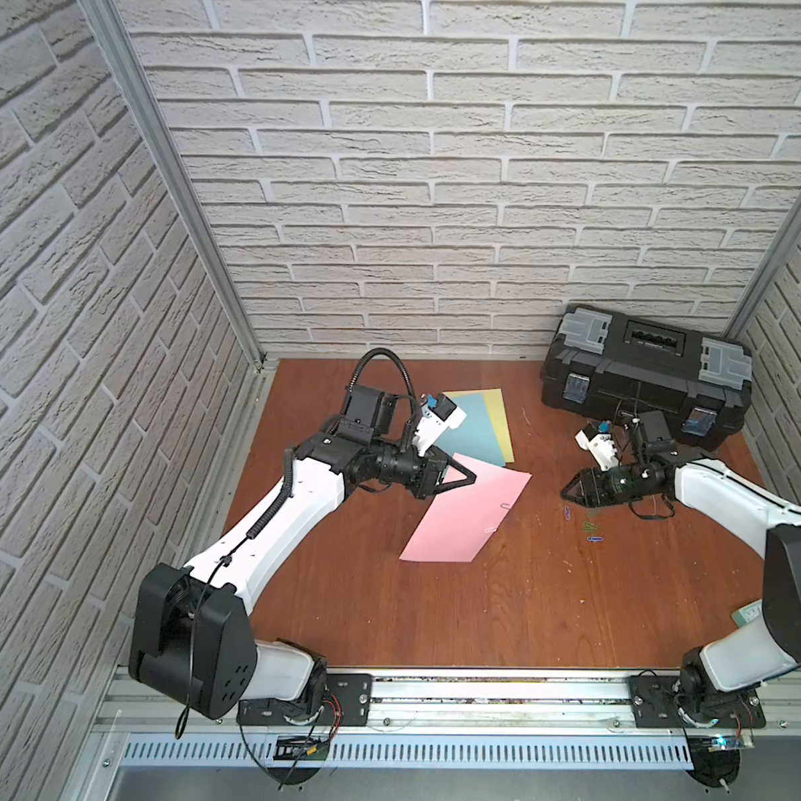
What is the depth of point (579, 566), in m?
0.898
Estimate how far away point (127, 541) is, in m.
0.798
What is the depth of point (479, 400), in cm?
116.3
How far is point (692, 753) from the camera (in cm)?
72.3
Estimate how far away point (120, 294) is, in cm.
76.7
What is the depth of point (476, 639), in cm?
81.9
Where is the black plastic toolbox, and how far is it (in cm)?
(704, 380), 95.2 cm
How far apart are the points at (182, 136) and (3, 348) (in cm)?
50.5
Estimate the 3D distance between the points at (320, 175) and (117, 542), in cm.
72.8
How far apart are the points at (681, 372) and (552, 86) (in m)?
0.571
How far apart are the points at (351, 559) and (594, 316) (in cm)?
71.4
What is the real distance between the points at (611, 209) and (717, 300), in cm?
37.4
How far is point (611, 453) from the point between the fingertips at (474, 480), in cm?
26.1
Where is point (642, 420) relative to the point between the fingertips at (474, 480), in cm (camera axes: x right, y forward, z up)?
26.0, 0.2, 9.2
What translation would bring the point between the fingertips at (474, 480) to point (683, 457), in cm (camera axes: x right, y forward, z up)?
29.1, -7.0, 4.2
